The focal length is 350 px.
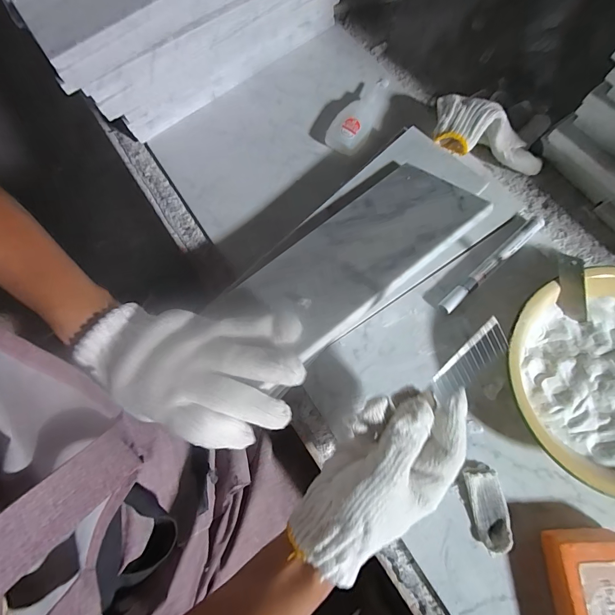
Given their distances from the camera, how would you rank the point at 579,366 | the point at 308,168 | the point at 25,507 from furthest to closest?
the point at 308,168
the point at 579,366
the point at 25,507

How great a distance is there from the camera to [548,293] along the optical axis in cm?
31.7

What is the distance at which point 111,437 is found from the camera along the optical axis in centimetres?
22.9

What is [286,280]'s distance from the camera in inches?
12.26

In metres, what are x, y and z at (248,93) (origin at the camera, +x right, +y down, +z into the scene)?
(-0.076, -0.278, 0.454)

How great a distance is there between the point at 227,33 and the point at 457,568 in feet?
1.923

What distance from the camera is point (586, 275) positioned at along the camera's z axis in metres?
0.324

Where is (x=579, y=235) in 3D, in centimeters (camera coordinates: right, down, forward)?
(30.7, -8.1, 39.5)

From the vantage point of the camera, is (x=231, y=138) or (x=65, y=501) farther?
(x=231, y=138)

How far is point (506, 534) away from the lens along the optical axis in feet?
0.981

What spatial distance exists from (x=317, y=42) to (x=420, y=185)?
0.296m

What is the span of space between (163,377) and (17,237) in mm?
171

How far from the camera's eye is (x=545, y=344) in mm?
337

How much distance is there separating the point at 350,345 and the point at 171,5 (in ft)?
1.218

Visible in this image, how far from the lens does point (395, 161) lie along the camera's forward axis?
367mm

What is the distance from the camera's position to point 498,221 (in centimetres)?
38.4

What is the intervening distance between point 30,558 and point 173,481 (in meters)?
0.156

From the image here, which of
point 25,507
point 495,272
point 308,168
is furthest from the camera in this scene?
point 308,168

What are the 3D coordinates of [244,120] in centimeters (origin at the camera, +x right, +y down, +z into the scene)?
(-7.9, -23.7, 44.2)

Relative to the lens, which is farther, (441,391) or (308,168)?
(308,168)

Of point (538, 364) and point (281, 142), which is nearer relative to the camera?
point (538, 364)

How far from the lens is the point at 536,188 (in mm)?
410

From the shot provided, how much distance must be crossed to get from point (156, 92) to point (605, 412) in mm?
565
